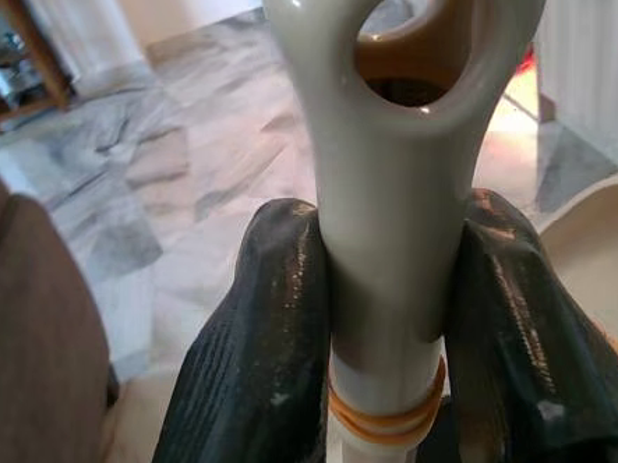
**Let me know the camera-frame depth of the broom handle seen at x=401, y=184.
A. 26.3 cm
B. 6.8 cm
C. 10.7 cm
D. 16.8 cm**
B. 6.8 cm

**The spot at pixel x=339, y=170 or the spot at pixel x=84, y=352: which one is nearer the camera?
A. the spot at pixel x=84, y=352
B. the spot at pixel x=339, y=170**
B. the spot at pixel x=339, y=170

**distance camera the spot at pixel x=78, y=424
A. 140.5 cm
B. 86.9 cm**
B. 86.9 cm

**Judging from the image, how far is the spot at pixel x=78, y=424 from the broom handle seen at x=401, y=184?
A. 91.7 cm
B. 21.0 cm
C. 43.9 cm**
A. 91.7 cm

